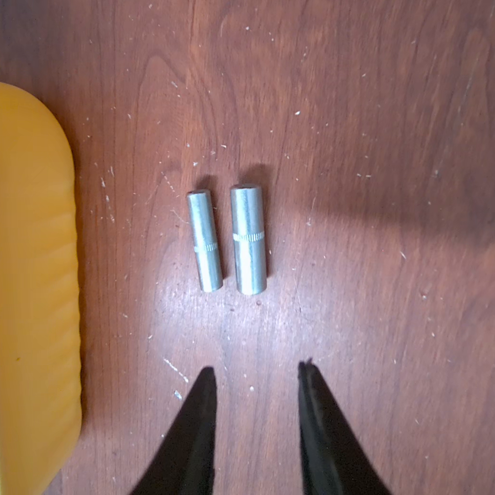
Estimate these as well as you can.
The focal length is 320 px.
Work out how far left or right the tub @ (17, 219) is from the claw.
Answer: 10.8 centimetres to the left
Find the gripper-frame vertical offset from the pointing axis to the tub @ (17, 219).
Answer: 2.1 centimetres up
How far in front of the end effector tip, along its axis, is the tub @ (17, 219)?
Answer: 5.8 centimetres
